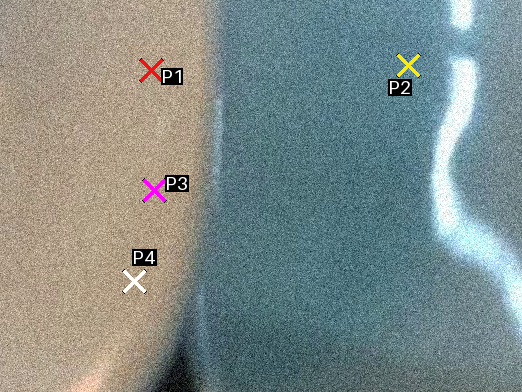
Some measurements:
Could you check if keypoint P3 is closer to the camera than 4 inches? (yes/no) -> No
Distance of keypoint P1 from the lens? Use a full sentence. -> Keypoint P1 appears at a camera distance of 6.0 inches.
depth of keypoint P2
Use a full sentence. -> Keypoint P2 lies at roughly 5.8 inches from the camera.
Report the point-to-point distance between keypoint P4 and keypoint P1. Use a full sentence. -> The real-world distance between keypoint P4 and keypoint P1 is approximately 1.1 inches.
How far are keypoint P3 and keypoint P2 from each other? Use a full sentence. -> Going straight from keypoint P3 to keypoint P2 covers 1.5 inches.
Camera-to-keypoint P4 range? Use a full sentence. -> Measured from the camera, keypoint P4 is 6.0 inches away.
